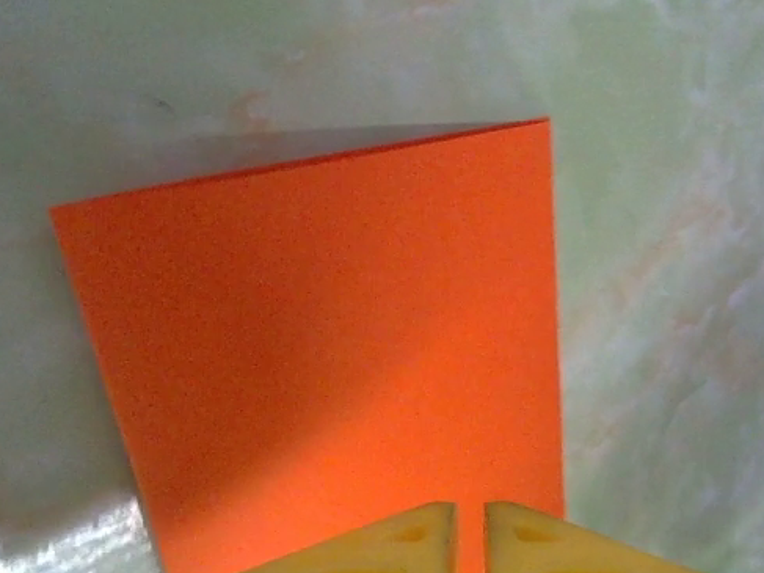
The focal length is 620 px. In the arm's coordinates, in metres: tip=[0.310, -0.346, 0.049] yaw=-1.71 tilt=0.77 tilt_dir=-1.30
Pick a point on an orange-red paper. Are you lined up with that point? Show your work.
Orange-red paper: at (325, 332)
Spot straight below the gripper: (356, 423)
Error right in the image ~ -0.006 m
Error up in the image ~ 0.019 m
Image right, in the arm's axes = (cos(yaw), sin(yaw)) = (cos(-1.71), sin(-1.71)) = (-0.139, -0.990)
Image up, in the arm's axes = (-sin(yaw), cos(yaw)) = (0.990, -0.139)
Move = error right * image right + error up * image up = -0.006 * (-0.139, -0.990) + 0.019 * (0.990, -0.139) = (0.020, 0.003) m
Target = tip + move = (0.310, -0.346) + (0.020, 0.003) = (0.330, -0.343) m
Distance to move = sqrt(0.020**2 + 0.003**2) = 0.02022 m
Lined up (within 0.02 m)? 0.02022 >= 0.02, so no
